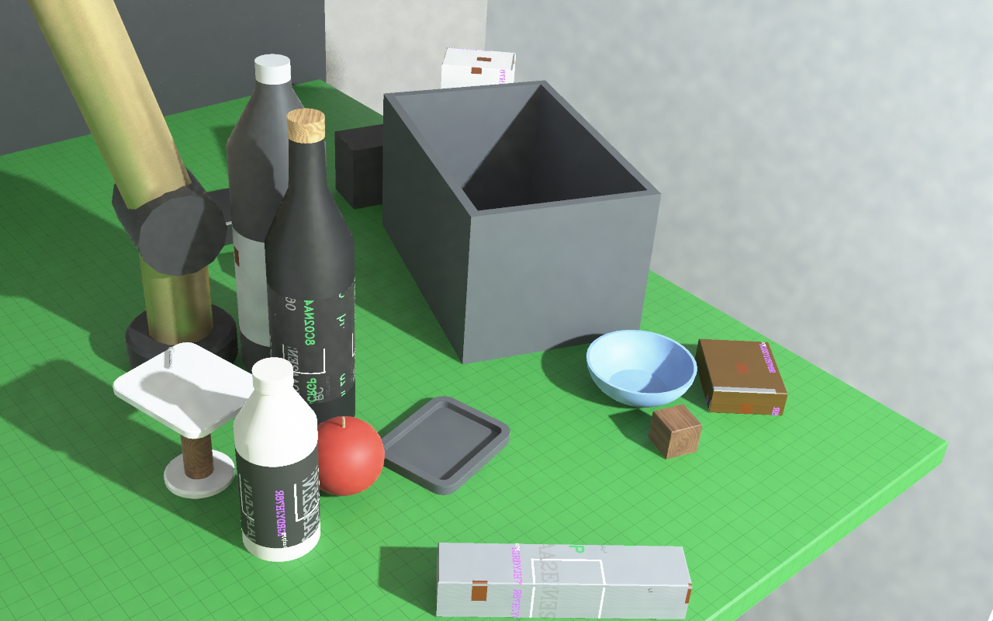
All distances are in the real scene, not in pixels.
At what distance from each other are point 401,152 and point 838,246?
0.653 metres

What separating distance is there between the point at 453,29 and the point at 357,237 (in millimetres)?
2557

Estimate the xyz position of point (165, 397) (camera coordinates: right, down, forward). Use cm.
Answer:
(-26.7, 7.0, 90.8)

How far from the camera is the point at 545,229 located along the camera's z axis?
1.087 meters

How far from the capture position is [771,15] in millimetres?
1505

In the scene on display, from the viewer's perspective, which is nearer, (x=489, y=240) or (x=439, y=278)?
(x=489, y=240)

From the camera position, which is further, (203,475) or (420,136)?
(420,136)

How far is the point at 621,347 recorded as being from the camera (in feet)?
3.775

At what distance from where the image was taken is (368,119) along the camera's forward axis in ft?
5.349

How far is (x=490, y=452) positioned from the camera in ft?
3.333

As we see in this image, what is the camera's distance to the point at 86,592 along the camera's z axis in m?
0.863

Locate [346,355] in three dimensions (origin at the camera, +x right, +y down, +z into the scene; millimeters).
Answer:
(-134, 40, 1003)

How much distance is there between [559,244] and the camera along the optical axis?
1.104 metres

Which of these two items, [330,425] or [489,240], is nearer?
[330,425]

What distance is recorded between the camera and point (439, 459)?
1.014m

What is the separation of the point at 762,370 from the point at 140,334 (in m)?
0.611

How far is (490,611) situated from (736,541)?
23.0cm
